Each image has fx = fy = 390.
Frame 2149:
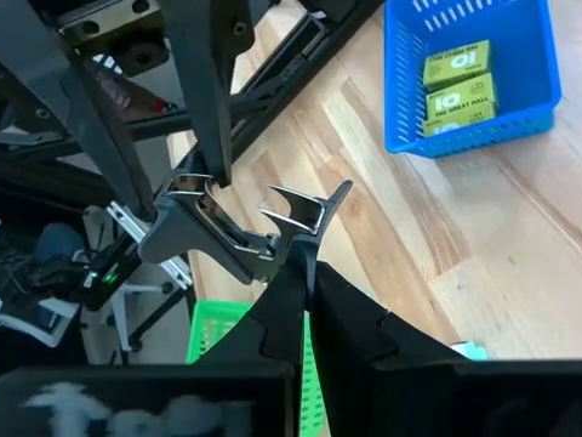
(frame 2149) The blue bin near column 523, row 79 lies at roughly 30.6 cm from the camera.
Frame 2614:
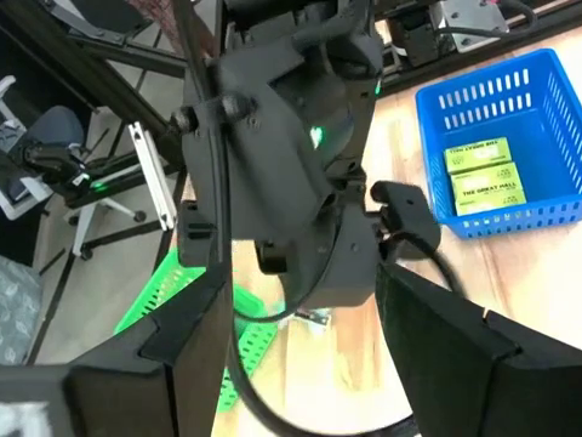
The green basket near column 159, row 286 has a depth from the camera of 42.7 cm.
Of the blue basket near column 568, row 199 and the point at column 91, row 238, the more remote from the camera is the point at column 91, row 238.
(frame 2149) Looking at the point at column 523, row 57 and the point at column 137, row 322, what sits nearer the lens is the point at column 523, row 57.
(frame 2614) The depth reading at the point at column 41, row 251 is 251.8 cm.
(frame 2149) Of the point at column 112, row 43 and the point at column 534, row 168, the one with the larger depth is the point at column 534, row 168.
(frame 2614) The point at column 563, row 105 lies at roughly 32.4 cm from the camera.
